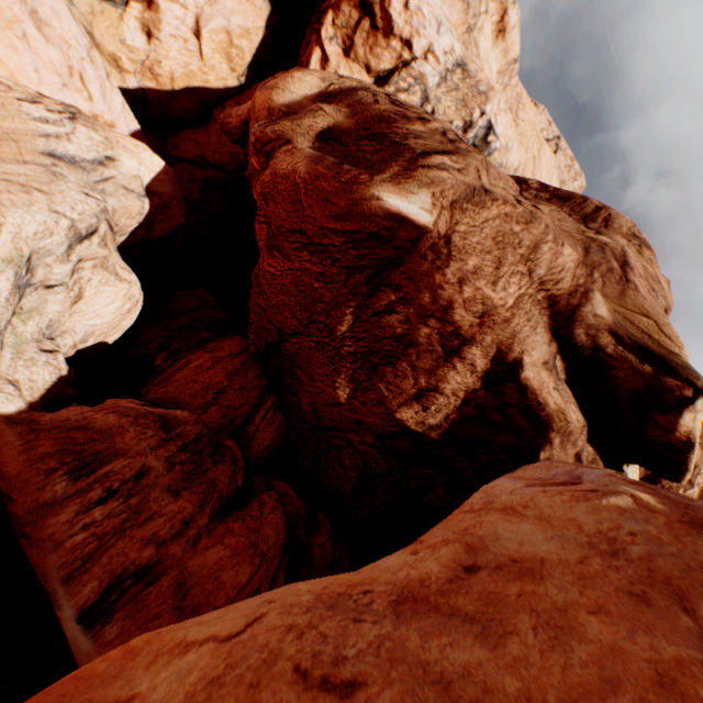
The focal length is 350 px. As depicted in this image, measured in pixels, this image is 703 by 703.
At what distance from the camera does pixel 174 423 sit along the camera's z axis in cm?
869

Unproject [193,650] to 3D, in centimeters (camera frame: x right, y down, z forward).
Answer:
(-147, 278, 327)

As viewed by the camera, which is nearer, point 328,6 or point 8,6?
point 8,6

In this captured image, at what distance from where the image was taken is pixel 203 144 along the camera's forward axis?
24.8 metres

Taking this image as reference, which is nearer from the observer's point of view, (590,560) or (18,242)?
(590,560)

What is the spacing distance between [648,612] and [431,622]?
101 inches

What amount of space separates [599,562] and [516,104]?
48.1 meters

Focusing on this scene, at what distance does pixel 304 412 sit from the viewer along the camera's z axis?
13.0 meters

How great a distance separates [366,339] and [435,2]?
29481 mm

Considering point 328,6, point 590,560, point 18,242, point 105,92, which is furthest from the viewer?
point 328,6

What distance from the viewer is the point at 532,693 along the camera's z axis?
10.6 feet

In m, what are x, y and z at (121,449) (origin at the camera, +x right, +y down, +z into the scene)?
(-4.69, 2.00, 7.16)

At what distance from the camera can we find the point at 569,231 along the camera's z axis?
12.5 metres

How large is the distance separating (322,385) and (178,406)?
7186 millimetres

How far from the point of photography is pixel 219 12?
22.0 m

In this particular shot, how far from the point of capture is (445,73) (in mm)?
24641

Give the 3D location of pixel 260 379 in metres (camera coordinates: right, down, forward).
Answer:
(-4.11, 1.27, 15.95)

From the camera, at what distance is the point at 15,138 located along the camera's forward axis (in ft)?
28.4

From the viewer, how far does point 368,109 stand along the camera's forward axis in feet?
44.8

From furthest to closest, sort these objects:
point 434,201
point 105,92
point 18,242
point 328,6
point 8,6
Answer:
1. point 328,6
2. point 105,92
3. point 8,6
4. point 434,201
5. point 18,242

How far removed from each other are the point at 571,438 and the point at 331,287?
8648mm

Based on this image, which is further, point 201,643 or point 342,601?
point 342,601

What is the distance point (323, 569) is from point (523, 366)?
7902mm
